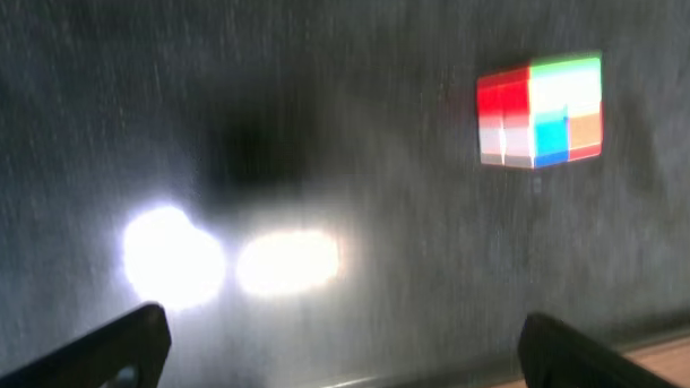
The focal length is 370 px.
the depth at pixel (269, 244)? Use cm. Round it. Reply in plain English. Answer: The distance between the lens and pixel (269, 244) is 22 centimeters.
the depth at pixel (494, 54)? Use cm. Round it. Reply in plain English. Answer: The distance between the lens and pixel (494, 54) is 25 centimeters.
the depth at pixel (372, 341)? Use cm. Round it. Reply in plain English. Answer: The distance between the lens and pixel (372, 341) is 25 centimeters.
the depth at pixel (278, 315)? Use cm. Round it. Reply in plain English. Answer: The distance between the lens and pixel (278, 315) is 23 centimeters.
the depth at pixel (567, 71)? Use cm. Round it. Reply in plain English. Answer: The distance between the lens and pixel (567, 71) is 21 centimeters.
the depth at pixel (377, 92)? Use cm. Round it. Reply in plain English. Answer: The distance between the lens and pixel (377, 92) is 23 centimeters.
